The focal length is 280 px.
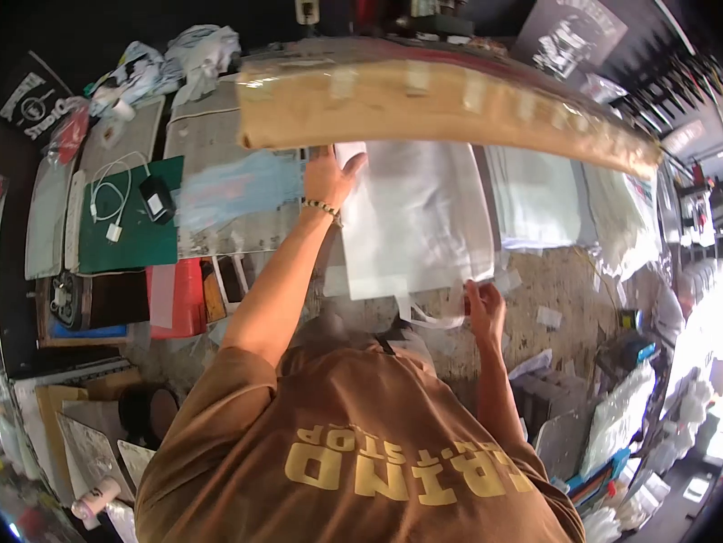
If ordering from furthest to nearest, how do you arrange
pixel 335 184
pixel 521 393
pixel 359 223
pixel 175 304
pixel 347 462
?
pixel 521 393 > pixel 175 304 > pixel 359 223 > pixel 335 184 > pixel 347 462

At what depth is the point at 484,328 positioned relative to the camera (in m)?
0.452

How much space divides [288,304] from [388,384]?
0.594 feet

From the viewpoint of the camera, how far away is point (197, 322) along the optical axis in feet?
2.569

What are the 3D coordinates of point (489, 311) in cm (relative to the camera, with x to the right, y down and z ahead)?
(22.6, 7.0, 45.1)

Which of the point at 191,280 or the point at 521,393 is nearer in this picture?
the point at 191,280

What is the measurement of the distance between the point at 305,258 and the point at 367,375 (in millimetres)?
197

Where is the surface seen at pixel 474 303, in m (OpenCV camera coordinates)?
(0.204, 0.057, 0.473)

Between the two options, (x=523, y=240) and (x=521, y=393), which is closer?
(x=523, y=240)

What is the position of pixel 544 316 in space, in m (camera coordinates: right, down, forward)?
(1.111, 0.272, 1.409)

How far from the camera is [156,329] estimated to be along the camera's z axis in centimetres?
74.2

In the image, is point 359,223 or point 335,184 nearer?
point 335,184

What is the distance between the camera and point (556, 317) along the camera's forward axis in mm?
1396

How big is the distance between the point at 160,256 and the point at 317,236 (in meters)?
0.470

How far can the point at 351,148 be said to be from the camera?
1.617 ft

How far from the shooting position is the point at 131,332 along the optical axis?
1.147 meters

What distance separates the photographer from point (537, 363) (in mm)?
1397

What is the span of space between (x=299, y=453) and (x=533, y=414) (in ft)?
4.934

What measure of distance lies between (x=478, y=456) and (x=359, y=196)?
455mm

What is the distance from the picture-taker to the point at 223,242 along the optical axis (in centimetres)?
60.2

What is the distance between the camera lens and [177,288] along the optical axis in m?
0.753

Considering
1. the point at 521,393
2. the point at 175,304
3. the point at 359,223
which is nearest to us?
the point at 359,223

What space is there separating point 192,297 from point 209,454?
29.53 inches
